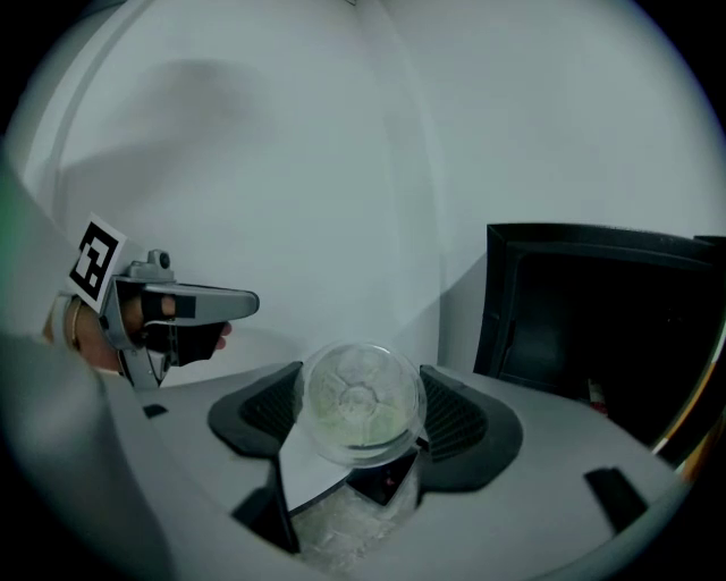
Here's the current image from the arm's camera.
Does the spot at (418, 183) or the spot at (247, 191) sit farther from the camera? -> the spot at (418, 183)
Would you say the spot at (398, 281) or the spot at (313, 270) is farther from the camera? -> the spot at (398, 281)
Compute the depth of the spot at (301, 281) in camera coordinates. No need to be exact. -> 37 cm
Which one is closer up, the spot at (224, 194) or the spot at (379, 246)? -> the spot at (224, 194)
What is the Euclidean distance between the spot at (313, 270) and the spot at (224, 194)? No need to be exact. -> 25 cm
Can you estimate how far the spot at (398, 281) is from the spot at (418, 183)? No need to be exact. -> 34 cm
